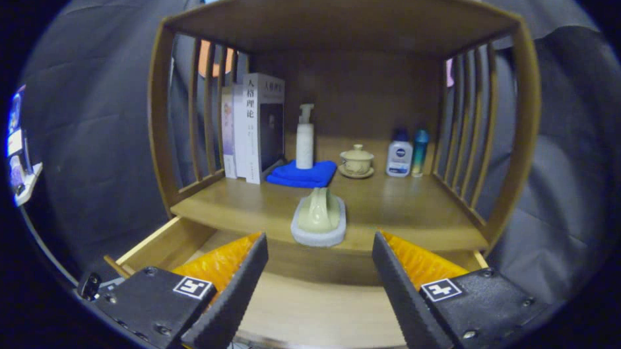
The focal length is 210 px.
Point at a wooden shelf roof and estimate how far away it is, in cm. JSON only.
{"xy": [347, 15], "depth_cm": 28.0}
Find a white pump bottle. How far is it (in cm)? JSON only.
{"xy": [305, 138], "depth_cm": 53.5}
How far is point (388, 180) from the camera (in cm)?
51.4
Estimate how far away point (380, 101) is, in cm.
53.0
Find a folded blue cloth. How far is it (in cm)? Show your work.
Location: (302, 175)
Edges: (266, 175), (334, 174)
Span in pixels = √((334 − 266)² + (175 − 174)²) = 68 px
Actual span ≈ 15.7 cm
Distance = focal length × actual span / span in pixels = 210 × 15.7 / 68 = 48.5 cm
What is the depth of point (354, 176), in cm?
50.6
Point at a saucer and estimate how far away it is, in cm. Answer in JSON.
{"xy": [365, 175], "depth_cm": 50.6}
